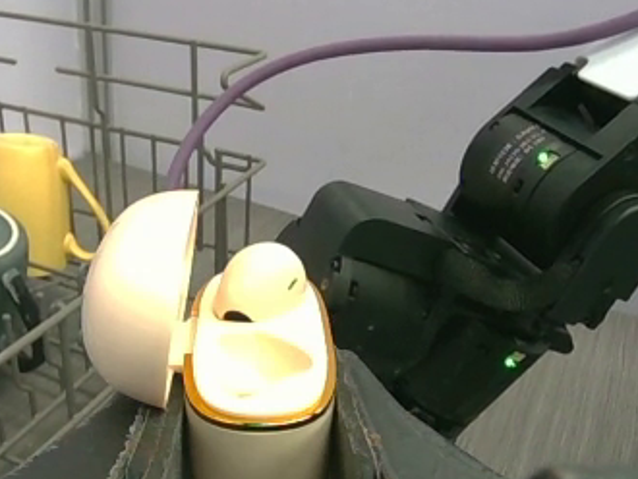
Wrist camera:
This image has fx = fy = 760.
Jaw opening for the earbud at column 263, row 282 (mm)? Leave out the unit. 13
Looking at this photo, what's the depth of the cream charging case at column 260, row 379 (mm)? Leave out the unit. 107
